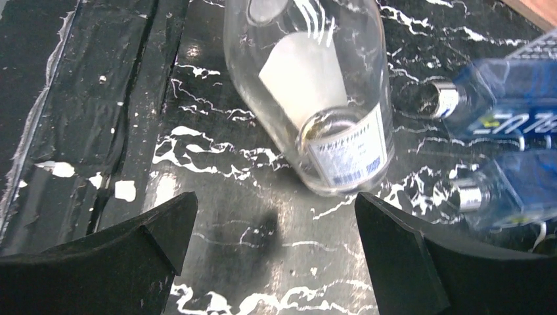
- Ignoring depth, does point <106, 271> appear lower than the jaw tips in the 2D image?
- Yes.
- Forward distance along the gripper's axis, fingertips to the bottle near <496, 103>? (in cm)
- 11.2 cm more.
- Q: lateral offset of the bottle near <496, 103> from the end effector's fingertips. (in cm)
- 19.3 cm right to line up with the bottle near <496, 103>.
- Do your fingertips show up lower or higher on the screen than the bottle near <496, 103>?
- The fingertips are lower in the frame.
